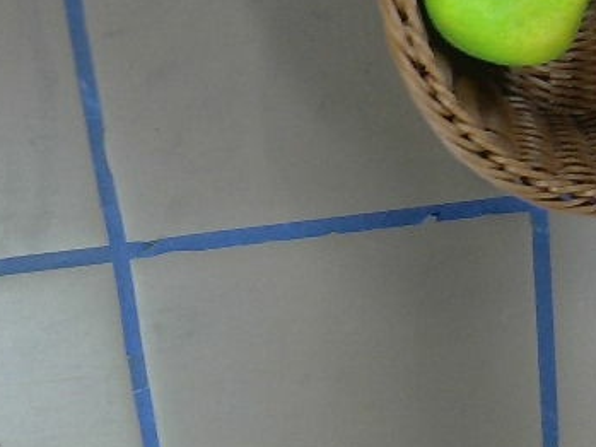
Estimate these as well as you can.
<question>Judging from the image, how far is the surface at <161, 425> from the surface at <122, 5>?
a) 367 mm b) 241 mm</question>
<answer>b</answer>
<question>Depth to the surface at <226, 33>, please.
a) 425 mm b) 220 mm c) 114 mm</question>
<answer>a</answer>
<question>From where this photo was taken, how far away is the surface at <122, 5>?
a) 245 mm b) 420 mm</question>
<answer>b</answer>
